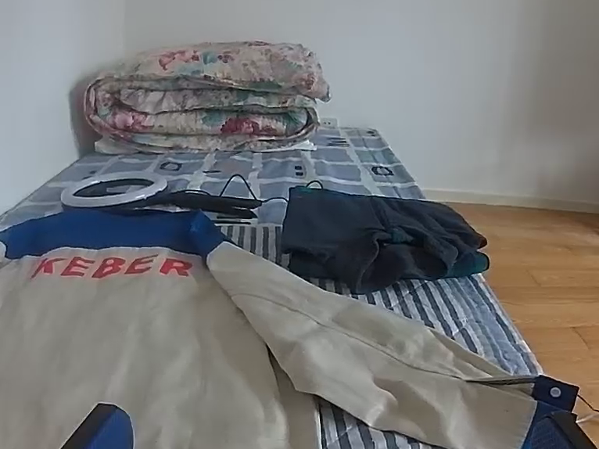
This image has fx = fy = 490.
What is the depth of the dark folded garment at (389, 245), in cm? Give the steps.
Actual size ≈ 33.5 cm
Edge pixels: (281, 232), (488, 258)
Size in the image = √((488 − 281)² + (258 − 232)²) = 209 px
Distance from the camera = focal length × actual size ÷ size in the image = 490 × 33.5 ÷ 209 = 78.5 cm
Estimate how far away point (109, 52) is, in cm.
155.3
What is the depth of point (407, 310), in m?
0.652
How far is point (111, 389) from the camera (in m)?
0.443
